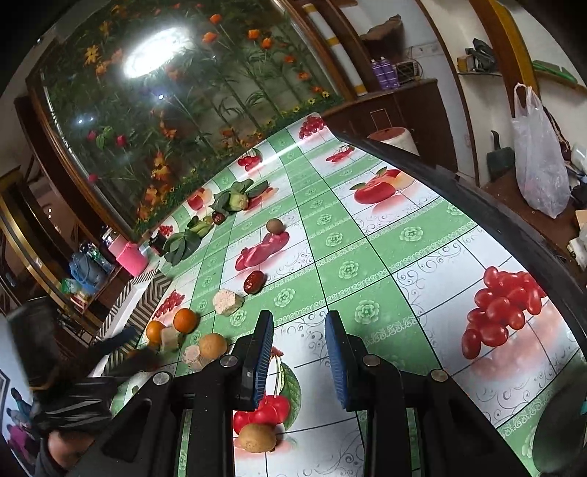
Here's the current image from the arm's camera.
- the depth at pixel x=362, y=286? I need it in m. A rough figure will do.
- 0.18 m.
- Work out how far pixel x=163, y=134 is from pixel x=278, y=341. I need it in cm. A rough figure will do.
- 144 cm.
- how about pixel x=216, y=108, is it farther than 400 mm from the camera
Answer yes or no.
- Yes.
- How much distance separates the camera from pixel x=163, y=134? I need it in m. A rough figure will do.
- 1.05 m.
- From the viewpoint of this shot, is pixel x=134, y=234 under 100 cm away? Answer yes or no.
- No.
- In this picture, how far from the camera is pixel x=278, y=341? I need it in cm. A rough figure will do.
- 18 cm.
